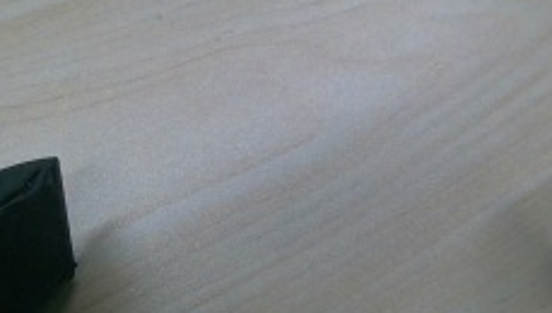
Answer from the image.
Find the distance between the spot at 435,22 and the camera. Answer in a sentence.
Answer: In this image, the depth of the spot at 435,22 is roughly 0.122 m.
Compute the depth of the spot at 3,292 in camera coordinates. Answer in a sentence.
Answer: Looking through the camera, the spot at 3,292 is about 0.070 m away.
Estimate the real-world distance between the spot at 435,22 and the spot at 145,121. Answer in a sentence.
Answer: The distance from the spot at 435,22 to the spot at 145,121 is 0.070 m.
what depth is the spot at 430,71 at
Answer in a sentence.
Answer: The distance from the camera to the spot at 430,71 is 0.116 m.
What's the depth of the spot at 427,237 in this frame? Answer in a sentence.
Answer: The estimated depth of the spot at 427,237 from the camera is 0.099 m.
